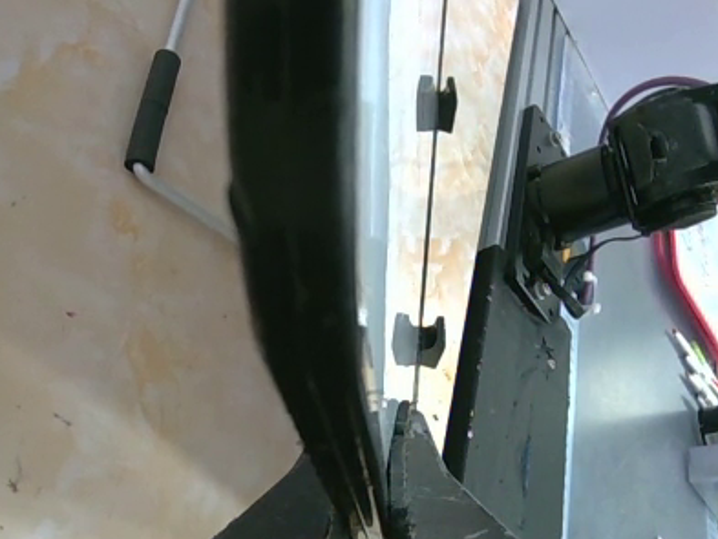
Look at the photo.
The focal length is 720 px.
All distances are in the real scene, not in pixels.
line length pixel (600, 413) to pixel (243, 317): 36.9 cm.
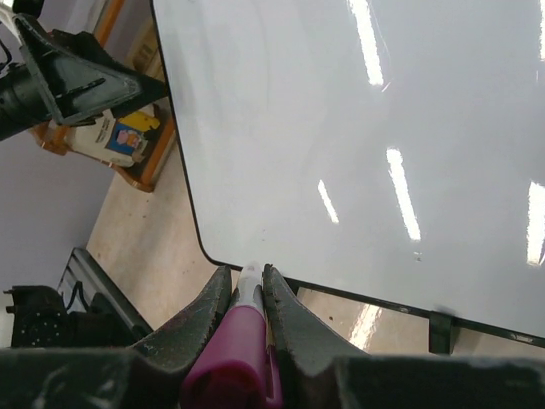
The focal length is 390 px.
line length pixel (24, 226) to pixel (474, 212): 81.8 cm.
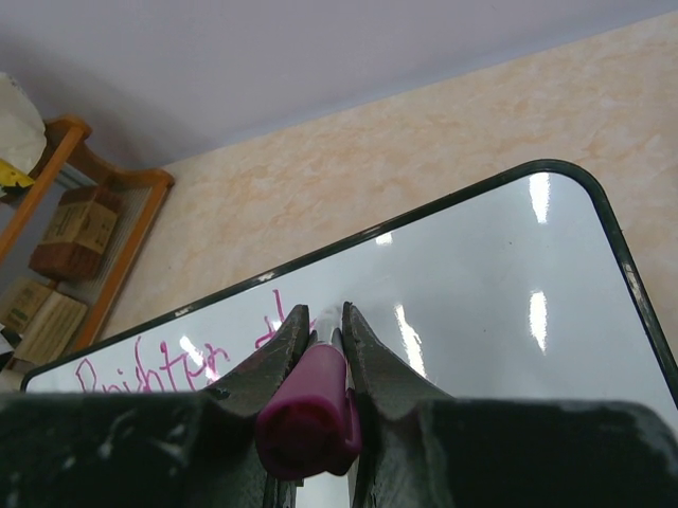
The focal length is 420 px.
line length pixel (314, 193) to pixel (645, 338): 42.0 cm.
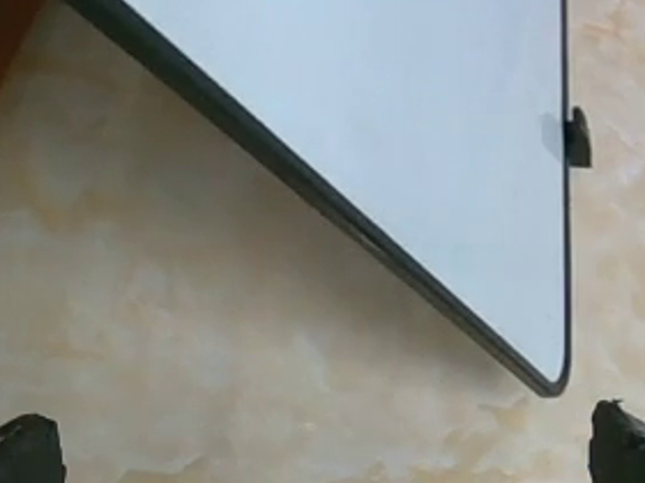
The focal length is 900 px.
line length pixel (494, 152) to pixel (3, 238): 17.4 cm.
